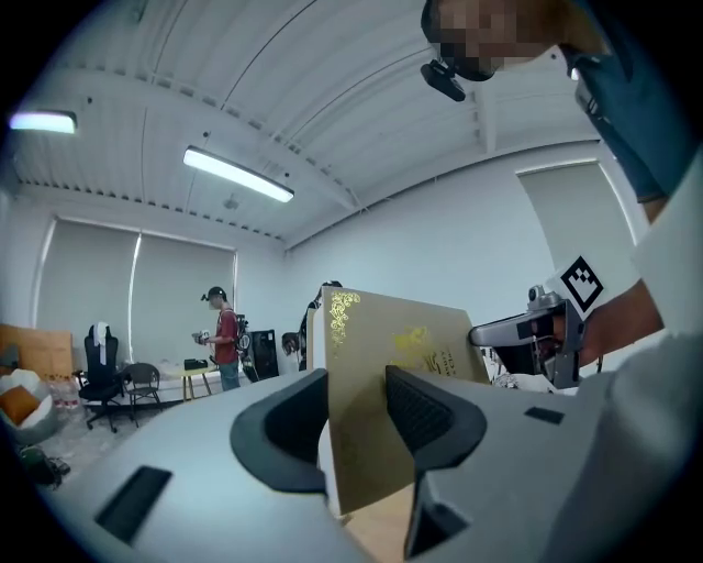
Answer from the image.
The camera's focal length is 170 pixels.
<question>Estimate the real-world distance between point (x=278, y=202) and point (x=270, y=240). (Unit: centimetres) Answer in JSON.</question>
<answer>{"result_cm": 118.8}</answer>
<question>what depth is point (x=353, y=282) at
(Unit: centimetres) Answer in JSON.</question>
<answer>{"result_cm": 242.8}</answer>
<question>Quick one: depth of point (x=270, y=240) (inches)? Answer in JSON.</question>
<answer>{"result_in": 124.4}</answer>
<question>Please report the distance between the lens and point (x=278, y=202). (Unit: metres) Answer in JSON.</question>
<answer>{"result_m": 2.187}</answer>
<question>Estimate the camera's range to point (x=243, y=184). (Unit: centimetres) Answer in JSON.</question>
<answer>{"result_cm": 129.3}</answer>
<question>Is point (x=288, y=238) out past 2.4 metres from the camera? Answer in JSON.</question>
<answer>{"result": true}</answer>
